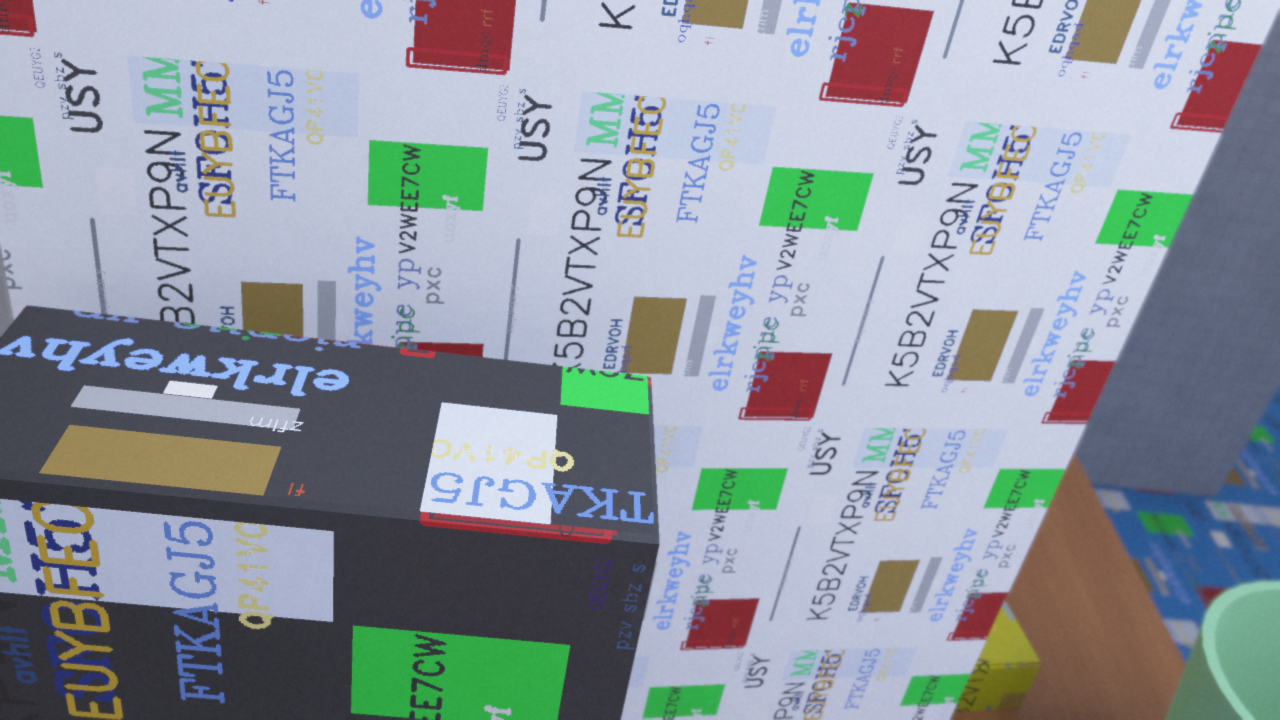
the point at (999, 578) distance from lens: 25.5 cm
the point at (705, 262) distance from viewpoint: 19.4 cm
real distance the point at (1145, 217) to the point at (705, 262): 7.9 cm
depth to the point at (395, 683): 15.7 cm
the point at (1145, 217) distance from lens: 20.4 cm
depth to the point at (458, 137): 17.3 cm
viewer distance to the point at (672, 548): 23.1 cm
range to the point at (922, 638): 26.2 cm
